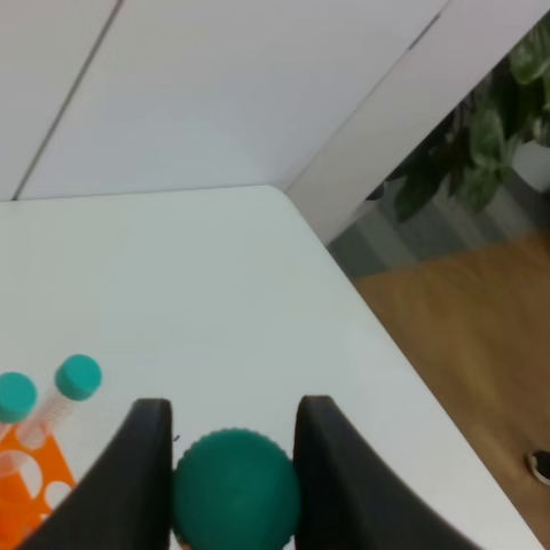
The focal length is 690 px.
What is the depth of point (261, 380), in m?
0.565
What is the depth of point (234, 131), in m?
0.637
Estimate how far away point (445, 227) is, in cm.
310.7
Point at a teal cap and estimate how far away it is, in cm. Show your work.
Position in the image: (235, 492)
Edges: (173, 489), (299, 489)
Span in pixels = 299 - 173 = 126 px
True span ~ 2.0 cm
Depth = focal length * true span / span in pixels = 690 * 2.0 / 126 = 11.0 cm
